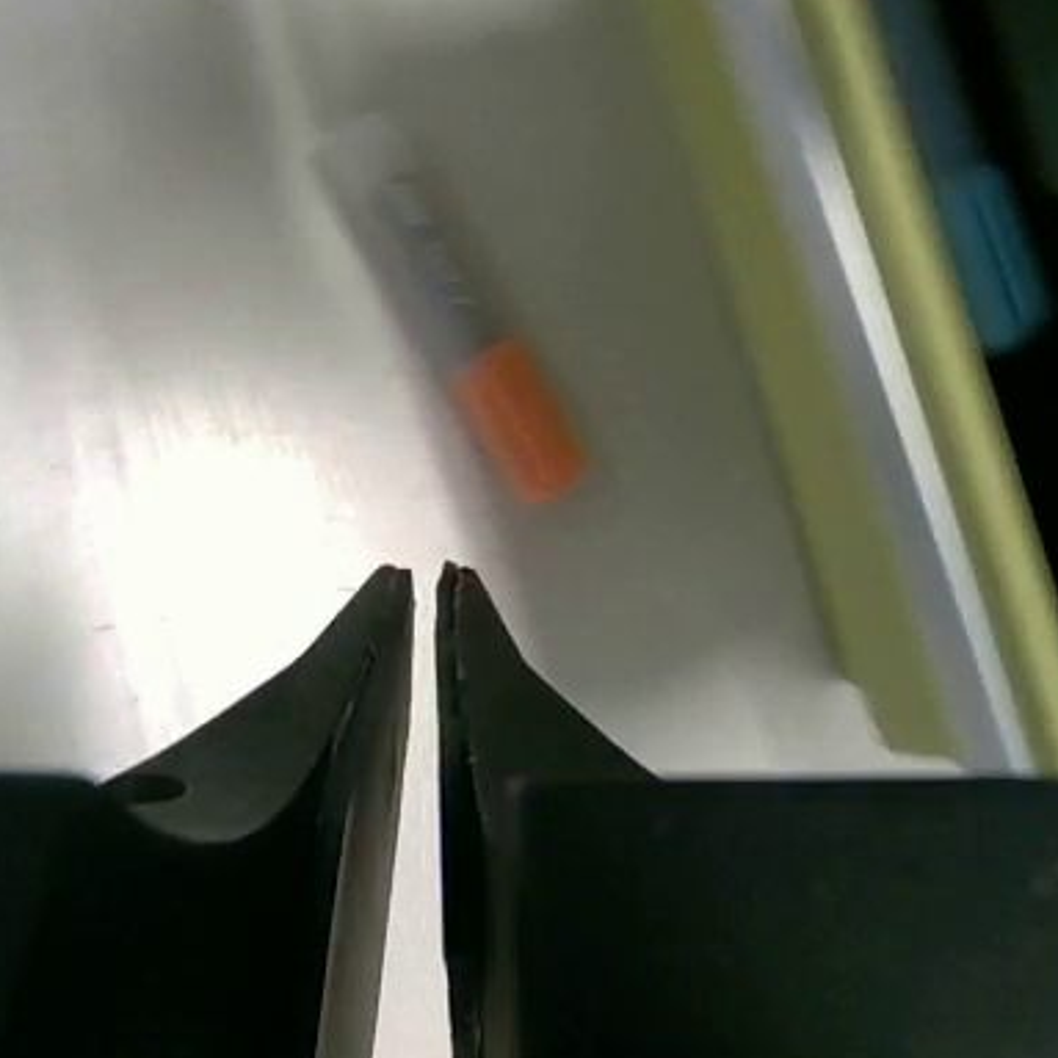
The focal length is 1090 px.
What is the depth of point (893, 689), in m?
0.24
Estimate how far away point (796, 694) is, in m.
0.35
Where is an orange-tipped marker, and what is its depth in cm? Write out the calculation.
Location: (374, 169)
Edges: (349, 128), (560, 494)
Size in pixels = √((560 − 349)² + (494 − 128)²) = 422 px
Real size ≈ 12.0 cm
Distance = focal length × real size ÷ size in pixels = 1090 × 12.0 ÷ 422 = 31.0 cm
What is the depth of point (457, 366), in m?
0.30
